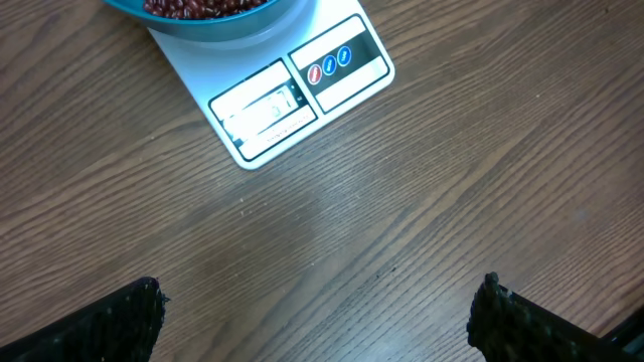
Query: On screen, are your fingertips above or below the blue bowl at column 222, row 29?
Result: Below.
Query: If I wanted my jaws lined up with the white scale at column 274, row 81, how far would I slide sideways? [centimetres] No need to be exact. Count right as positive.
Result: -4
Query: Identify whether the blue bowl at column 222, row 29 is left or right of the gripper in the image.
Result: left
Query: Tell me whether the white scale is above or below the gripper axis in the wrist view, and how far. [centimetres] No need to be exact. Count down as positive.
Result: -3
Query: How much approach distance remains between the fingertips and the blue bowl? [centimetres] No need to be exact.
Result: 15
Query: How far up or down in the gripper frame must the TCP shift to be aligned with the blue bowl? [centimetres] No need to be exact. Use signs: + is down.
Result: -7
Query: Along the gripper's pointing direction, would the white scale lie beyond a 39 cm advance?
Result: Nope.
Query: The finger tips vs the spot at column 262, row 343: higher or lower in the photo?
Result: Higher.
